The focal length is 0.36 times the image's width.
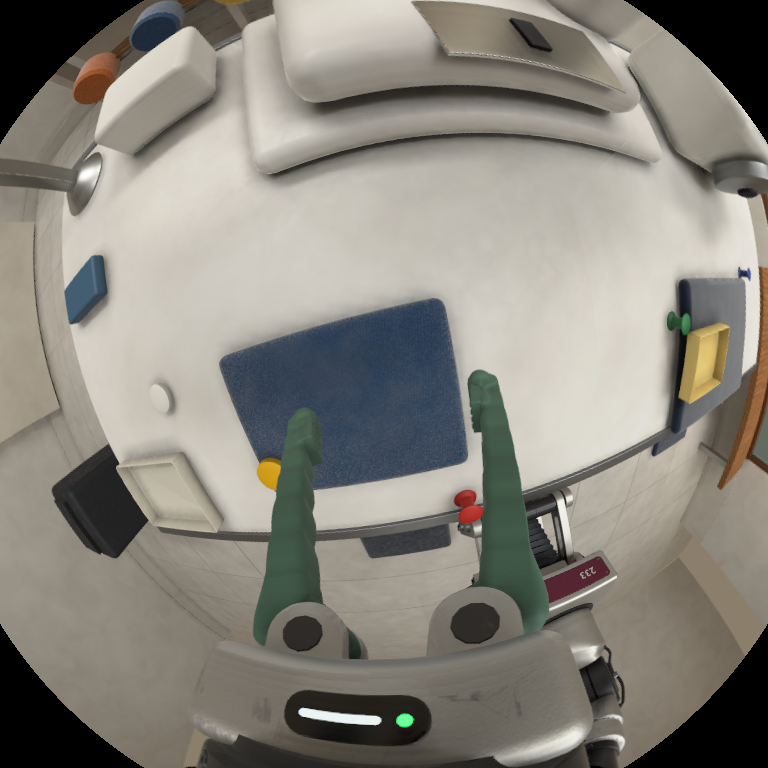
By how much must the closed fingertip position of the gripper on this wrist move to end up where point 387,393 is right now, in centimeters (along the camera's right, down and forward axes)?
(-0.1, -0.3, 16.8)

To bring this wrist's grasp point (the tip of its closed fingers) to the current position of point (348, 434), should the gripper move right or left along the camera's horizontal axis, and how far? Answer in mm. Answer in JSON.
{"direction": "left", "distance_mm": 53}

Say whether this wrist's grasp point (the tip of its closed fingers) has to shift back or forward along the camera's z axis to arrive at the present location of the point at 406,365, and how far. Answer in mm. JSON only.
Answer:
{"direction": "forward", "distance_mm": 156}

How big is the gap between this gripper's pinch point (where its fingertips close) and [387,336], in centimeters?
16.2

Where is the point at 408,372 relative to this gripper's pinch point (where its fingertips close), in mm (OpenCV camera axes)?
(24, -28, 159)

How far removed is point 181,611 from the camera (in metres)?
1.86

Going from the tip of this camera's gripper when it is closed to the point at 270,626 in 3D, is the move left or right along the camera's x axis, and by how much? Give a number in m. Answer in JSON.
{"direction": "left", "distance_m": 0.031}

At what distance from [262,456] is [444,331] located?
12.38 inches

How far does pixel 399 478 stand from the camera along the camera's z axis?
415mm

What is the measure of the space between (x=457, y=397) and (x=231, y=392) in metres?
0.31

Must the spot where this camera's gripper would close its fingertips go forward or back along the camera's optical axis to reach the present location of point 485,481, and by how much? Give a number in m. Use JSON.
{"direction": "back", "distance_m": 0.095}

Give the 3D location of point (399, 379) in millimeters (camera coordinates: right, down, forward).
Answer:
(19, -6, 335)

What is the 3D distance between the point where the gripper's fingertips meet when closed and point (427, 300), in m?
0.19

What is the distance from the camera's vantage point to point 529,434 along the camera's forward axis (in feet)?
1.28

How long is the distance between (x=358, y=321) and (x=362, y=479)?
22.4cm

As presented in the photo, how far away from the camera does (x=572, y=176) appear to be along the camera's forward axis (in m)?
0.26

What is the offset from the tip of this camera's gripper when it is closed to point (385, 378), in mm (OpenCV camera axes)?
(-4, -21, 162)

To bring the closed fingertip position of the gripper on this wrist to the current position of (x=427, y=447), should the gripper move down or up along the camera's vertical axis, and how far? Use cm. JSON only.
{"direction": "down", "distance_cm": 7.3}

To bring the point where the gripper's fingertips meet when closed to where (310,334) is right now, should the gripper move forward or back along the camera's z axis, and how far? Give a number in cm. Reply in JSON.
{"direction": "forward", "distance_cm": 14.8}

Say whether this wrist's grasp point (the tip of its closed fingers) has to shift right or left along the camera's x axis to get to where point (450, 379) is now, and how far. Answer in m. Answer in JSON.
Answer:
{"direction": "right", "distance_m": 0.078}
